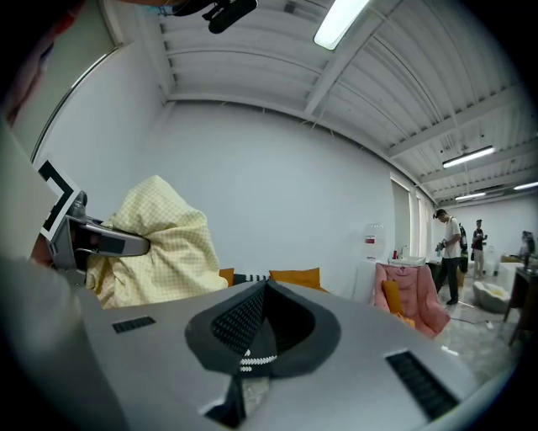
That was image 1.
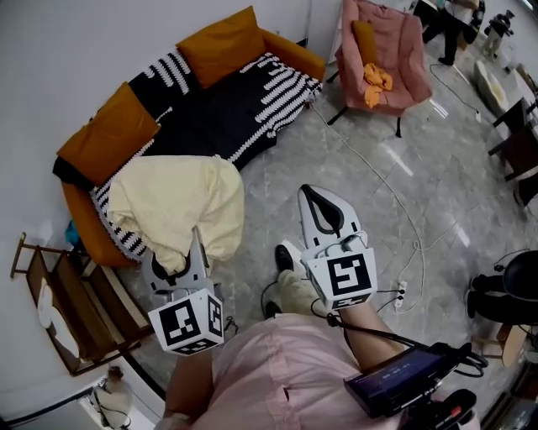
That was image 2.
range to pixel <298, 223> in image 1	1.33 metres
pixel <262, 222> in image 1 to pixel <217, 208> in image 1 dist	0.46 metres
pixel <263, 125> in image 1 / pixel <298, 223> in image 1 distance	1.26 metres
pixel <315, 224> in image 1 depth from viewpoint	1.38 metres
